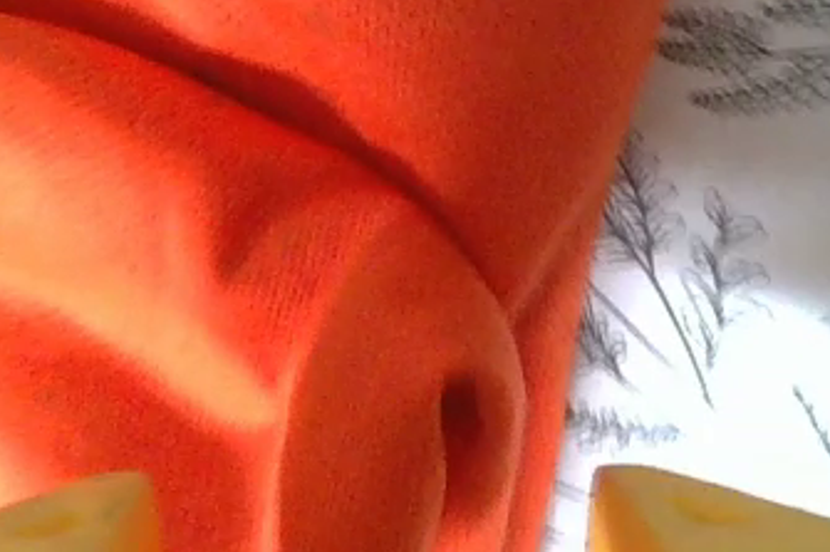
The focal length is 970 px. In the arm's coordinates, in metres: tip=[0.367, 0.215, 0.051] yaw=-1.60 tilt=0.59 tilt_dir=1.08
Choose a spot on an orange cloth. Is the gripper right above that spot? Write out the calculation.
Orange cloth: pixel (204, 194)
Going straight down, the gripper lands at: (395, 494)
Error right in the picture ≈ -0.026 m
Error up in the picture ≈ 0.027 m
Picture right, in the arm's axes = (cos(yaw), sin(yaw)) = (cos(-1.60), sin(-1.60)) = (-0.029, -1.000)
Picture up, in the arm's axes = (-sin(yaw), cos(yaw)) = (1.000, -0.029)
Move = error right · picture right + error up · picture up = -0.026 · (-0.029, -1.000) + 0.027 · (1.000, -0.029) = (0.028, 0.025) m
New position = tip + move = (0.367, 0.215) + (0.028, 0.025) = (0.395, 0.240) m
Length of the move = √(0.028² + 0.025²) = 0.038 m
Lined up (within 0.02 m)? 0.038 ≥ 0.02, so no
